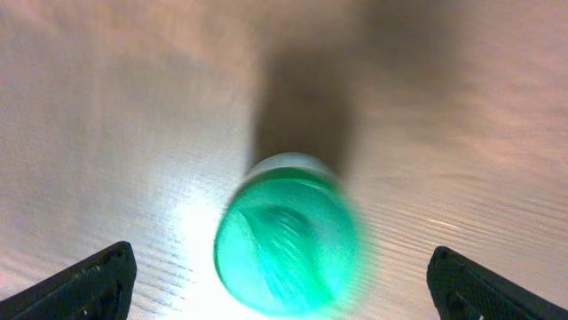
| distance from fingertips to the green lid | 2.1 centimeters |
